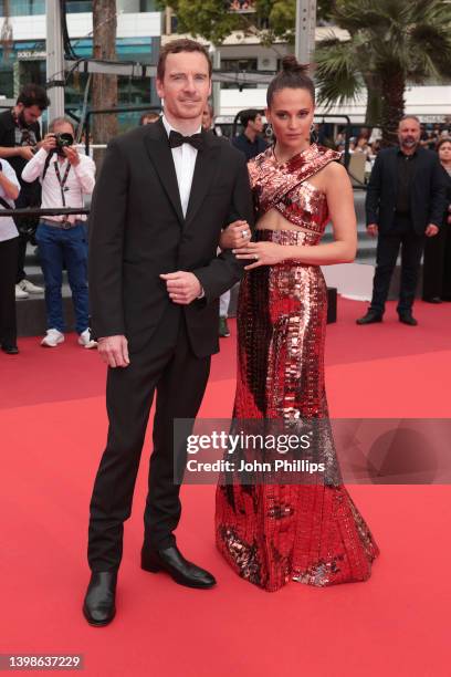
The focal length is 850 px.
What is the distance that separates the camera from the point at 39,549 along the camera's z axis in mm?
3180

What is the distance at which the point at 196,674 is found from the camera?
7.89 feet

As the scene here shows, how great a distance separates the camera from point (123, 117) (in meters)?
27.7

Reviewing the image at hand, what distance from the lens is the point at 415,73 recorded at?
1286 centimetres

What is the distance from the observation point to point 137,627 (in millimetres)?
2643

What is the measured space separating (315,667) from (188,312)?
111cm

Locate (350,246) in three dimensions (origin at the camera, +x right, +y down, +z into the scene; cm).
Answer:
(42, -31, 284)

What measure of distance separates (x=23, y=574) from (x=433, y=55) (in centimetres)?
1151

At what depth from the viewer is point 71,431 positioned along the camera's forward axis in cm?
457

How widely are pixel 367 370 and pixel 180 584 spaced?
3426 millimetres

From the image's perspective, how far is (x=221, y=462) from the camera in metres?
3.12

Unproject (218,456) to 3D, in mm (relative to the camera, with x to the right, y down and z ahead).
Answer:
(-30, 492, 3541)

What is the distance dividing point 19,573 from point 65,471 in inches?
39.4

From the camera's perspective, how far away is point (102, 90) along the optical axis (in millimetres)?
13867

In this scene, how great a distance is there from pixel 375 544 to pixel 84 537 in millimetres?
1114

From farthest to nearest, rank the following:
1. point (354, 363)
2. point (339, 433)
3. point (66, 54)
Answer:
point (66, 54), point (354, 363), point (339, 433)

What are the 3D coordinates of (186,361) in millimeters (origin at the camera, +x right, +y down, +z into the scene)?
(-125, 72, 2691)

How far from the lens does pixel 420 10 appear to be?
1223cm

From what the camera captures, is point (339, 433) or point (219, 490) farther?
point (339, 433)

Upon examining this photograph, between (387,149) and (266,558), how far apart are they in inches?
218

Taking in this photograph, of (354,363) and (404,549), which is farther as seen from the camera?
(354,363)

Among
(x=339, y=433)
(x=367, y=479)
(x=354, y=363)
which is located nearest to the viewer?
(x=367, y=479)

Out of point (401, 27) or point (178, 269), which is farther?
point (401, 27)
